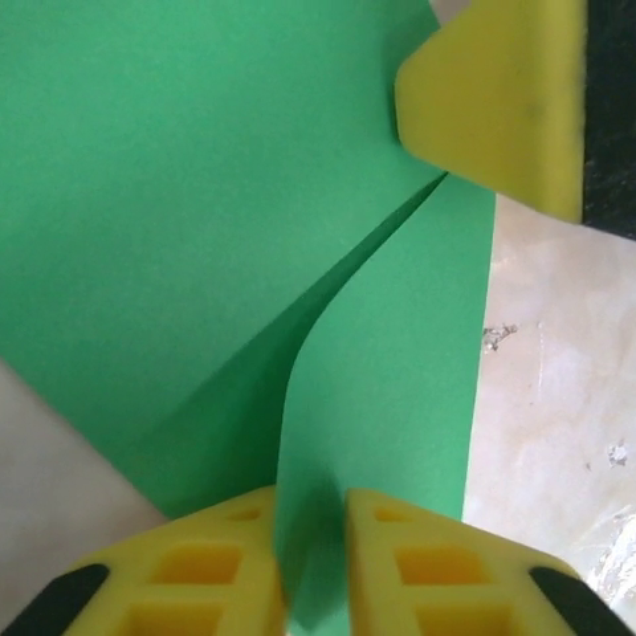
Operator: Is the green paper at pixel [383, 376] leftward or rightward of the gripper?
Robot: right
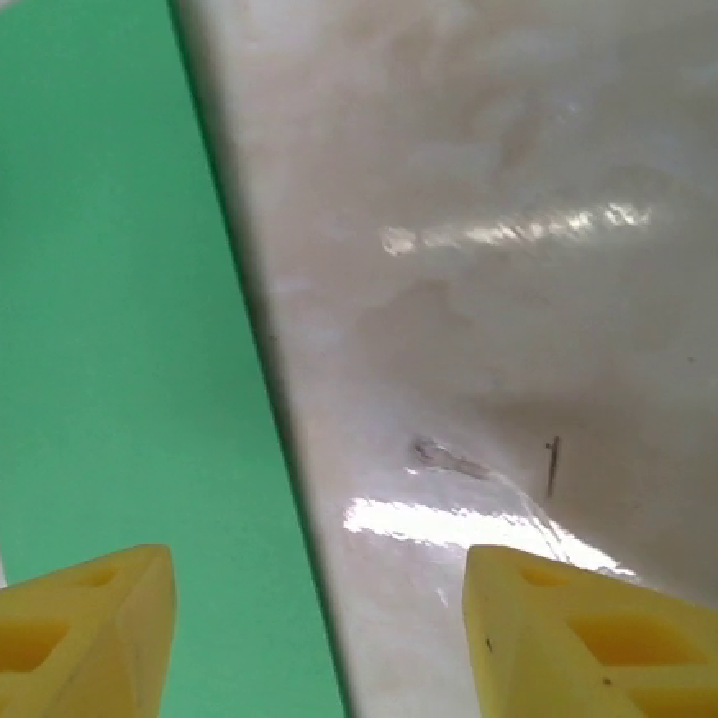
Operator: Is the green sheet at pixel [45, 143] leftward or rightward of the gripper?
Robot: left
